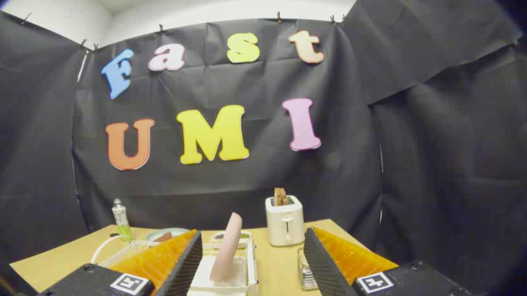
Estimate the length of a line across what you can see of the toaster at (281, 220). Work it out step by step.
True size ≈ 12.4 cm
Opposite edges: (266, 222), (303, 218)
Size in pixels = √((303 − 266)² + (222 − 218)²) = 37 px
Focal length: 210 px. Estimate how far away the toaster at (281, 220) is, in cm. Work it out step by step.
Distance = focal length × true size / size in pixels = 210 × 12.4 / 37 = 70.4 cm
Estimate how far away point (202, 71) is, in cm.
107.6
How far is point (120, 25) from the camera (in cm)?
116.9
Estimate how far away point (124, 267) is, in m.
0.07
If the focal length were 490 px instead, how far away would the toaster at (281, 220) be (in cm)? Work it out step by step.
Distance = focal length × true size / size in pixels = 490 × 12.4 / 37 = 164.2 cm
